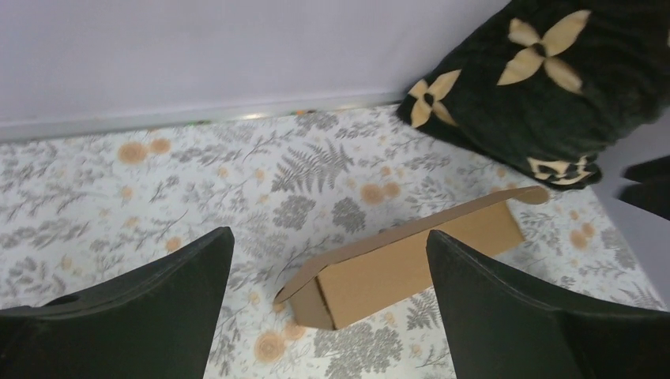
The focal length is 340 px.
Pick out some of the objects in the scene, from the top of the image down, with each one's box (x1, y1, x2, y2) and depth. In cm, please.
- dark green floral pillow: [397, 0, 670, 190]; 55.4 cm
- brown cardboard box: [274, 186, 548, 330]; 32.1 cm

